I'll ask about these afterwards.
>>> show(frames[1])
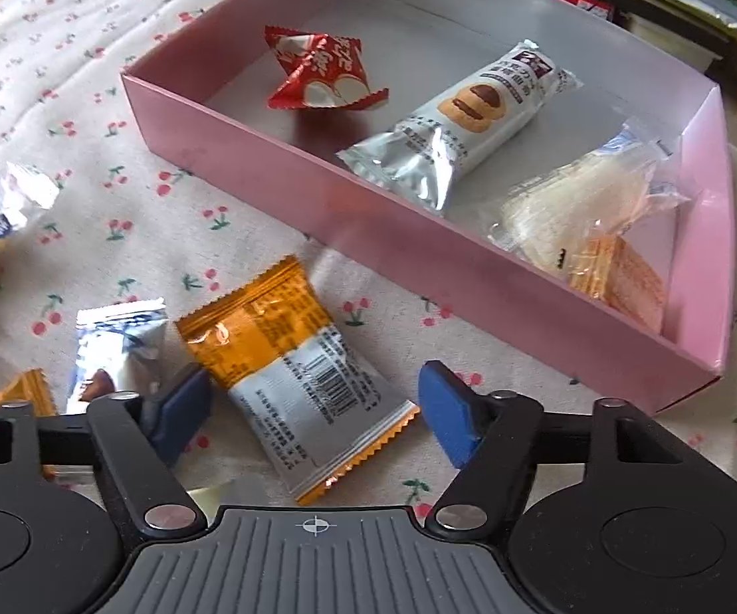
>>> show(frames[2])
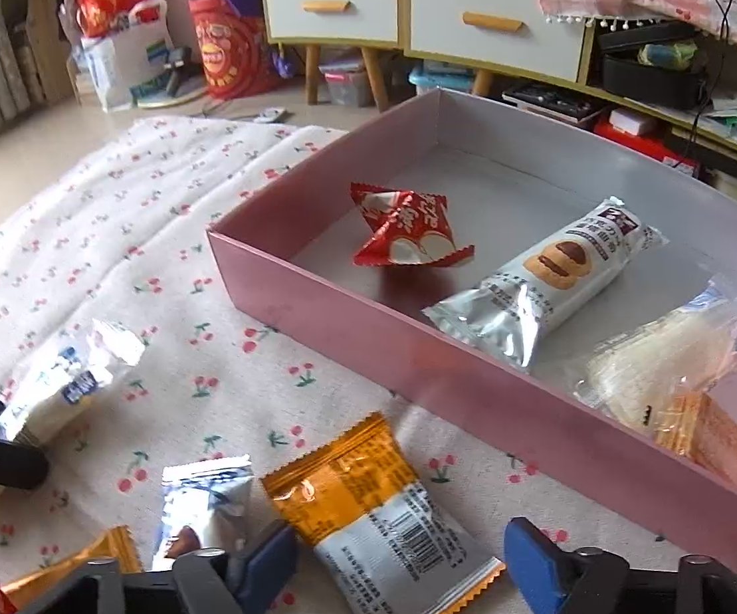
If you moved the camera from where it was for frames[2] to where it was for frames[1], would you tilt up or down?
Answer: down
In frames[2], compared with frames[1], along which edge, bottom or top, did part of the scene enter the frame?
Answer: top
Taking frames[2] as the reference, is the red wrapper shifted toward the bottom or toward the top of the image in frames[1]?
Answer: toward the top
